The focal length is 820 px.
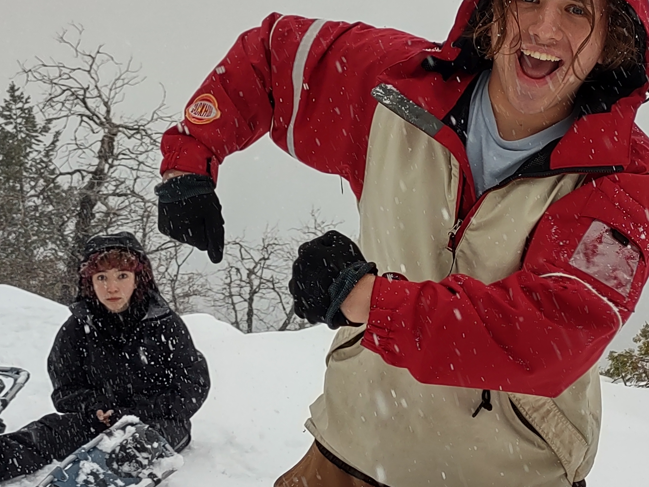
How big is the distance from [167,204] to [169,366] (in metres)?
2.95

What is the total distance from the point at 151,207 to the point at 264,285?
291 inches

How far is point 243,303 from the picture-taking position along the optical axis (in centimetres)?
3004

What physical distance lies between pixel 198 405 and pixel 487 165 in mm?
3386

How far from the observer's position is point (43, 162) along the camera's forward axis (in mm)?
25702

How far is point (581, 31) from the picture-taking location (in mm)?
1755

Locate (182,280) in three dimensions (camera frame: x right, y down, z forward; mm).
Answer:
(-3487, 927, 22234)

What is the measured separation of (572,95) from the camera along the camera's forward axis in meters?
1.77

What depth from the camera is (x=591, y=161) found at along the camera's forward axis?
1615mm

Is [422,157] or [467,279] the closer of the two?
[467,279]

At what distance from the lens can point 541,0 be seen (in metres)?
1.79

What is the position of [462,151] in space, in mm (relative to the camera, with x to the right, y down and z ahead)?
(312, -206, 1801)

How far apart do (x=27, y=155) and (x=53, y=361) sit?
921 inches

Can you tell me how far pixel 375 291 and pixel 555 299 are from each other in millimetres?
332

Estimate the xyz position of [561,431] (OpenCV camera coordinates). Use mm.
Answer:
(550, 437, 1848)

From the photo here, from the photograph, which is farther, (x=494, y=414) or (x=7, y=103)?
(x=7, y=103)

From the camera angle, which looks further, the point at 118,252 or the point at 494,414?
the point at 118,252

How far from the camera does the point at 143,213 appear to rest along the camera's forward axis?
18324 mm

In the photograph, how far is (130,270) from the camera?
4.80 meters

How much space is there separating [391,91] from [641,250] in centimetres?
67

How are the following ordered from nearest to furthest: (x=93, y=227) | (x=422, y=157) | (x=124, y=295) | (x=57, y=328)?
1. (x=422, y=157)
2. (x=124, y=295)
3. (x=57, y=328)
4. (x=93, y=227)

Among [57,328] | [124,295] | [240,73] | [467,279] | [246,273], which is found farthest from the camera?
[246,273]

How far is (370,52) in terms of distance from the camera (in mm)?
2029
